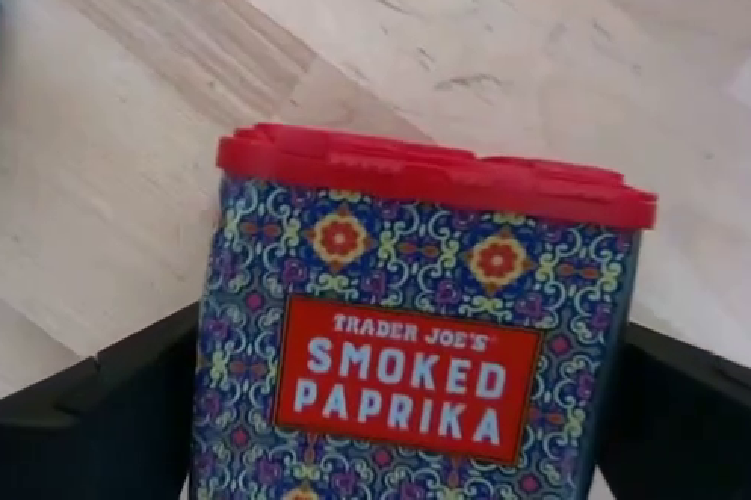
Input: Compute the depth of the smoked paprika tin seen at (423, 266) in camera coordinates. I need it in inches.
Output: approximately 2.7 inches
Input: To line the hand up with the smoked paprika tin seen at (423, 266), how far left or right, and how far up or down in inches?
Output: right 0.1 inches and up 1.1 inches
